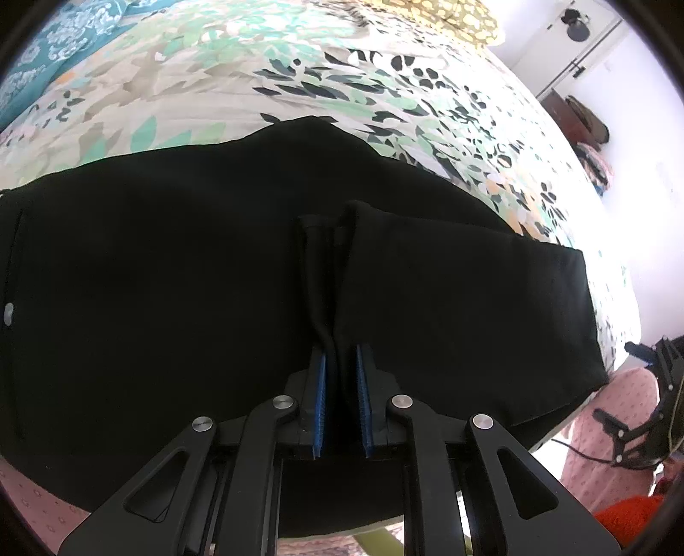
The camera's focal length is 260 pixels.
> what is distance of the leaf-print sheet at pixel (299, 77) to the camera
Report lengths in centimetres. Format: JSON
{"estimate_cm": 23.1}
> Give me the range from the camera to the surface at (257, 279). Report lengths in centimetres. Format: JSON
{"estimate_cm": 12.5}
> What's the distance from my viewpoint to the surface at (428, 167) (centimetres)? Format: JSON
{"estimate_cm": 22.3}
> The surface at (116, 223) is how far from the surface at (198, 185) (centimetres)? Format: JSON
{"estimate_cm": 5.2}
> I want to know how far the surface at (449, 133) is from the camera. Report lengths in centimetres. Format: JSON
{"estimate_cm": 27.6}
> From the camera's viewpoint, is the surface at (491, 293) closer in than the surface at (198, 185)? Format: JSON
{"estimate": false}
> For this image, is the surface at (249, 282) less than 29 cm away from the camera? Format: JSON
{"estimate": true}
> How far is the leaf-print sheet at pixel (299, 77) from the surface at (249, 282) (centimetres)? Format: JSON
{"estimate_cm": 25.8}
